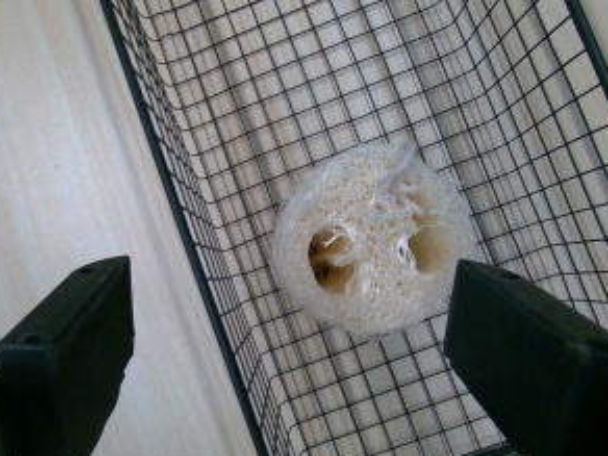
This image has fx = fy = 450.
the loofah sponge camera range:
145 millimetres
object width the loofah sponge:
62 millimetres
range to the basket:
231 millimetres
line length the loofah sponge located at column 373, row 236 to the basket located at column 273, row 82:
122 millimetres
